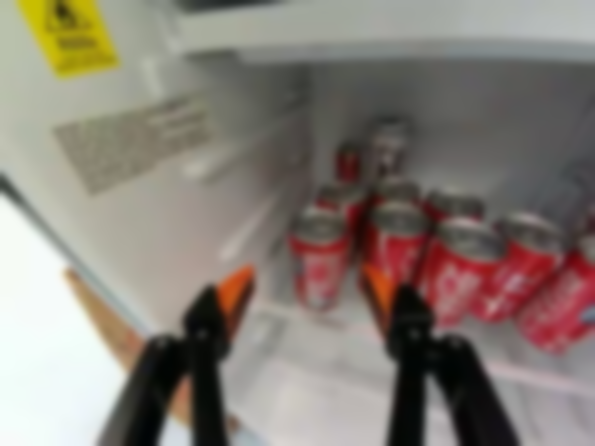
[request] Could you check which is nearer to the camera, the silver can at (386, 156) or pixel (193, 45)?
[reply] pixel (193, 45)
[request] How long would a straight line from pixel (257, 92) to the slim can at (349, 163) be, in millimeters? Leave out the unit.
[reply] 164
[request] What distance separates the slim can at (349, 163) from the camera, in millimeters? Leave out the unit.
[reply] 325
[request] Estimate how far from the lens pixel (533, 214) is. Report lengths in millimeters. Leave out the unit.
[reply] 348
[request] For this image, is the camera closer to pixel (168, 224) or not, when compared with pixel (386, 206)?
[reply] Yes.
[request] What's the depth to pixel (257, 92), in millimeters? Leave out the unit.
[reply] 203
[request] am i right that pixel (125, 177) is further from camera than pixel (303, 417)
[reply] No.
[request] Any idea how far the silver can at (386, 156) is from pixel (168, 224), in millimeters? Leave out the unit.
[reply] 251
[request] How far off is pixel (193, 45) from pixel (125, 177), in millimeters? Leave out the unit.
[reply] 79
